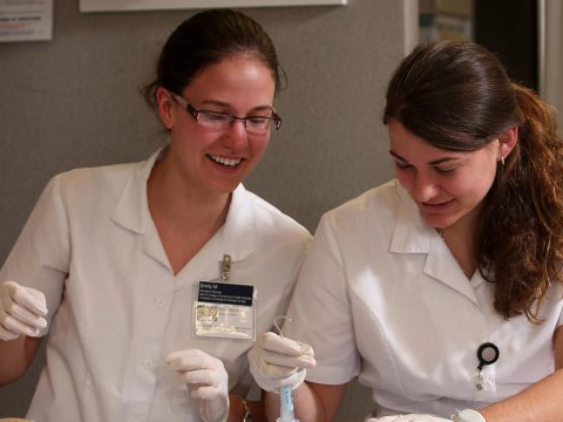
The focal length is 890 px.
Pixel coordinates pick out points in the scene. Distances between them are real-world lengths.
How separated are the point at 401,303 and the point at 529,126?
1.39ft

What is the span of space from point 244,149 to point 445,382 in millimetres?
595

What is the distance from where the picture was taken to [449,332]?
5.52 ft

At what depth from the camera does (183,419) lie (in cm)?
182

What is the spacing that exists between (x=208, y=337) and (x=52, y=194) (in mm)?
458

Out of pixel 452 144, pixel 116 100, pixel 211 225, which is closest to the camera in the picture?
pixel 452 144

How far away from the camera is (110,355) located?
182 cm

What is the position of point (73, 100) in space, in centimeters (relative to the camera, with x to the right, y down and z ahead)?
(-53, -28, 231)

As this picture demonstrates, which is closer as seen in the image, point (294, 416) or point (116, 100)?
point (294, 416)

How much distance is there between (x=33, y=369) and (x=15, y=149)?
1.91ft

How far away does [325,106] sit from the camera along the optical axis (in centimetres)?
219

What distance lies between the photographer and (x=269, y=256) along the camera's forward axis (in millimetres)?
1893

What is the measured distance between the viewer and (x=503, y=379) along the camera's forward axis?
1676 mm

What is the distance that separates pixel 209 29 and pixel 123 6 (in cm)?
53

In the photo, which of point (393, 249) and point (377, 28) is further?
point (377, 28)

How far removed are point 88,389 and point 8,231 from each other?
0.71 m

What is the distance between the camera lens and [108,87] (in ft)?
7.51

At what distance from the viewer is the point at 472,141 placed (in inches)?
61.4

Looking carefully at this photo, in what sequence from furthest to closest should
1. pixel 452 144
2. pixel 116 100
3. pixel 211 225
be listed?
pixel 116 100, pixel 211 225, pixel 452 144

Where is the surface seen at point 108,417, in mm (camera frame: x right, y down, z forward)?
(-346, 414, 1799)

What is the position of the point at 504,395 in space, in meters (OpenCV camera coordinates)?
(0.43, 0.35, 1.69)

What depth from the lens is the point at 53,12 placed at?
7.50ft

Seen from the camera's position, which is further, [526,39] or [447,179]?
[526,39]
